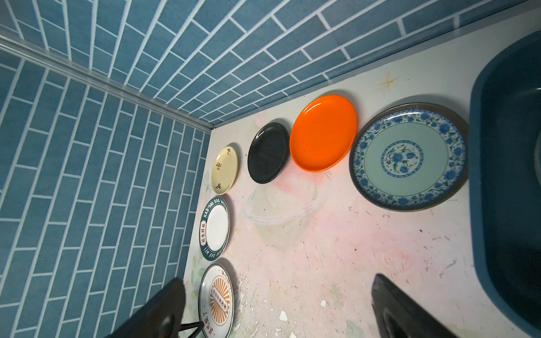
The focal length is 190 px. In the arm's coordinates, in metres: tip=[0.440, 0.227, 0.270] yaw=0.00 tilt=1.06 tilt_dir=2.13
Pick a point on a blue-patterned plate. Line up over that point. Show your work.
Blue-patterned plate: at (408, 155)
Spot straight below the gripper: (398, 264)
Offset right in the picture ≈ 0.045 m
Offset up in the picture ≈ 0.140 m
Picture right, in the arm's axes = (cos(yaw), sin(yaw)) = (cos(0.00), sin(0.00)) = (1.000, 0.000)
Picture up, in the arm's axes = (-sin(yaw), cos(yaw)) = (0.000, 1.000)
Move = offset right × picture right + offset up × picture up = 0.045 × (1.000, 0.000) + 0.140 × (0.000, 1.000) = (0.045, 0.140) m
Target = tip + move = (0.440, 0.227) + (0.045, 0.140) = (0.485, 0.367) m
Length of the move = √(0.045² + 0.140²) = 0.147 m
Lined up before moving (within 0.02 m)? 0.147 ≥ 0.02, so no
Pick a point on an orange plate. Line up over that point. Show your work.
Orange plate: at (324, 130)
Spot straight below the gripper: (398, 264)
Offset right in the picture ≈ -0.080 m
Offset up in the picture ≈ 0.235 m
Picture right, in the arm's axes = (cos(yaw), sin(yaw)) = (cos(0.00), sin(0.00)) = (1.000, 0.000)
Picture up, in the arm's axes = (-sin(yaw), cos(yaw)) = (0.000, 1.000)
Move = offset right × picture right + offset up × picture up = -0.080 × (1.000, 0.000) + 0.235 × (0.000, 1.000) = (-0.080, 0.235) m
Target = tip + move = (0.440, 0.227) + (-0.080, 0.235) = (0.360, 0.462) m
Length of the move = √((-0.080)² + 0.235²) = 0.248 m
Lined up before moving (within 0.02 m)? 0.248 ≥ 0.02, so no
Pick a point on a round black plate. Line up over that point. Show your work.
Round black plate: at (269, 148)
Spot straight below the gripper: (398, 264)
Offset right in the picture ≈ -0.233 m
Offset up in the picture ≈ 0.253 m
Picture right, in the arm's axes = (cos(yaw), sin(yaw)) = (cos(0.00), sin(0.00)) = (1.000, 0.000)
Picture up, in the arm's axes = (-sin(yaw), cos(yaw)) = (0.000, 1.000)
Move = offset right × picture right + offset up × picture up = -0.233 × (1.000, 0.000) + 0.253 × (0.000, 1.000) = (-0.233, 0.253) m
Target = tip + move = (0.440, 0.227) + (-0.233, 0.253) = (0.207, 0.480) m
Length of the move = √((-0.233)² + 0.253²) = 0.344 m
Lined up before moving (within 0.02 m)? 0.344 ≥ 0.02, so no
